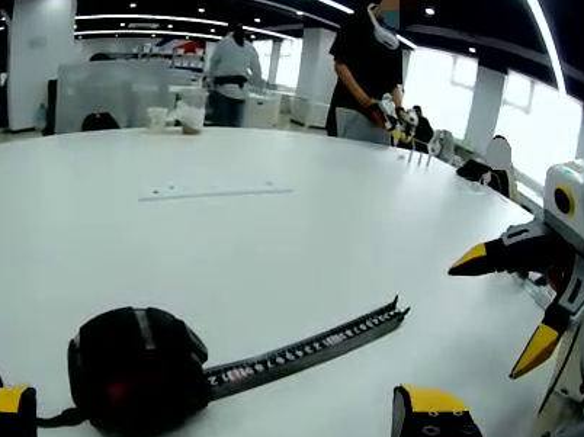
> Between the point at x=116, y=295 and the case at x=134, y=369, how far is it? Answer in a sentence.
The actual distance between the case at x=134, y=369 and the point at x=116, y=295 is close to 6.6 inches.
> Depth of the person at x=365, y=63 from the viewer? Answer in a sentence.
The camera is separated from the person at x=365, y=63 by 58.1 inches.
> What depth does the camera see the point at x=106, y=235 at? Answer in a sentence.
The point at x=106, y=235 sits 13.8 inches from the camera.
> Camera-to-point at x=315, y=280 range? Answer in a sentence.
The range from the camera to the point at x=315, y=280 is 14.6 inches.
> distance camera the case at x=134, y=369
Answer in a sentence.
From where the picture was taken, the case at x=134, y=369 is about 5.0 inches away.
> Let me know the depth of the point at x=31, y=57. Answer in a sentence.
The estimated depth of the point at x=31, y=57 from the camera is 122.5 inches.
> Depth of the point at x=315, y=96 from the viewer? Answer in a sentence.
The point at x=315, y=96 sits 237.4 inches from the camera.
